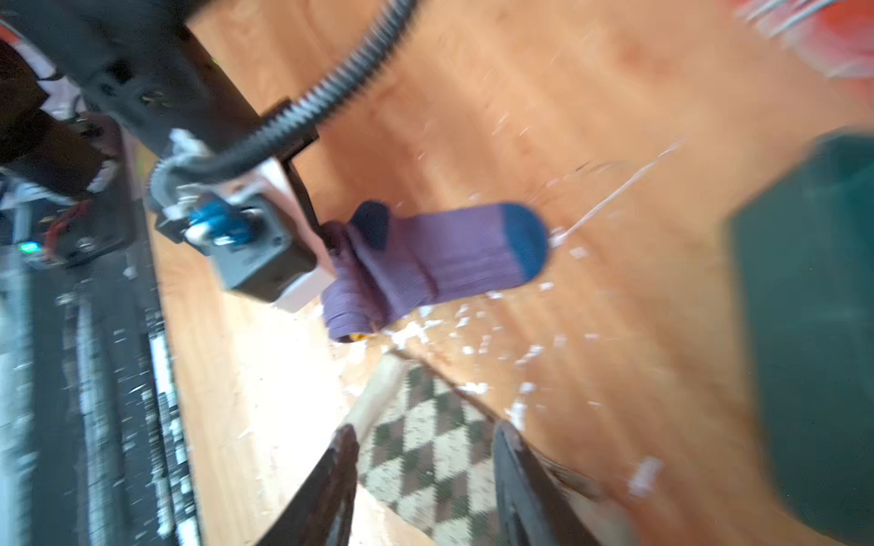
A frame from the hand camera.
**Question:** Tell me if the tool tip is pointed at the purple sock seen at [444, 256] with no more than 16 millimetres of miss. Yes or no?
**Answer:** No.

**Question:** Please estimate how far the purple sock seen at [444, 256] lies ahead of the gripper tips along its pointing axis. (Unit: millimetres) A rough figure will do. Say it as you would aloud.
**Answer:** One hundred eighty-five millimetres.

